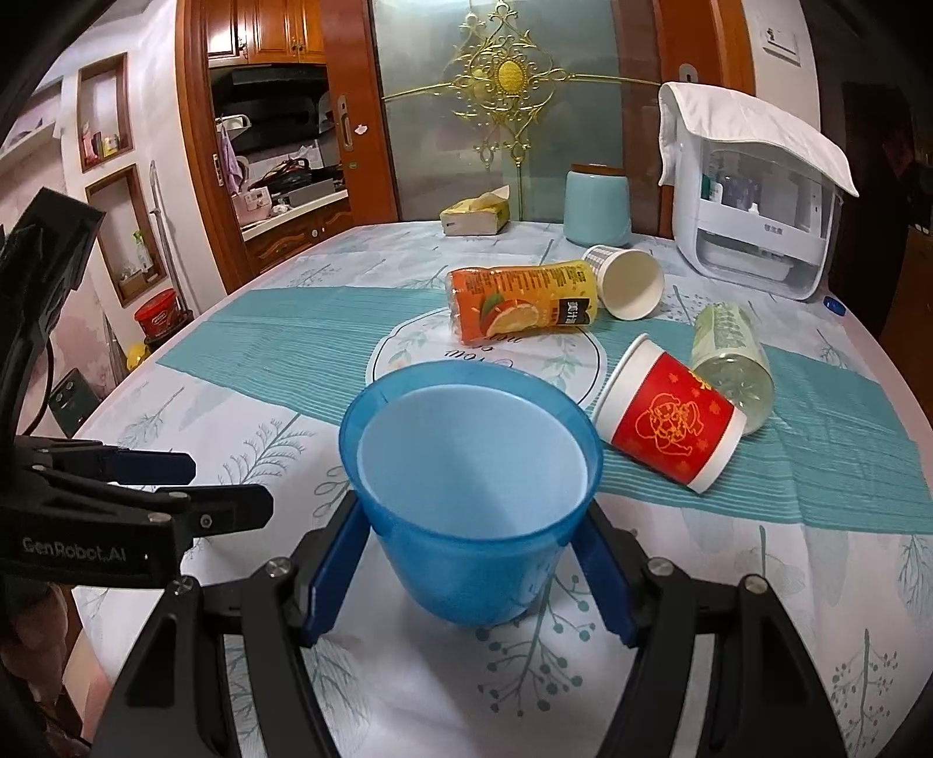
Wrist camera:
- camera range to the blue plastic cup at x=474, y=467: 10 cm
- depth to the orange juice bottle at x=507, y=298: 28 cm
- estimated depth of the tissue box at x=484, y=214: 55 cm
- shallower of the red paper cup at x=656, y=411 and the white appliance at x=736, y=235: The red paper cup
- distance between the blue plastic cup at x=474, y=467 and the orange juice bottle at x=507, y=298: 21 cm
